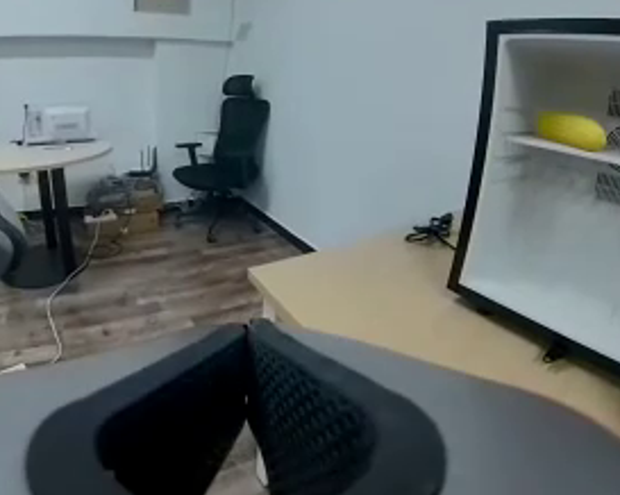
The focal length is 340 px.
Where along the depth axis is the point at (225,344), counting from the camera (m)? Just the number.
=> 0.11
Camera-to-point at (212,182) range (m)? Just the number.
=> 2.36
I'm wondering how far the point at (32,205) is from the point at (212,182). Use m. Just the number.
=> 1.49
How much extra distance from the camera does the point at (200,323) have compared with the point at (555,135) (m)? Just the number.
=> 1.13
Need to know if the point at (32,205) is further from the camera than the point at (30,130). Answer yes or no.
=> yes
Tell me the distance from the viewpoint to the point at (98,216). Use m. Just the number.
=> 2.19
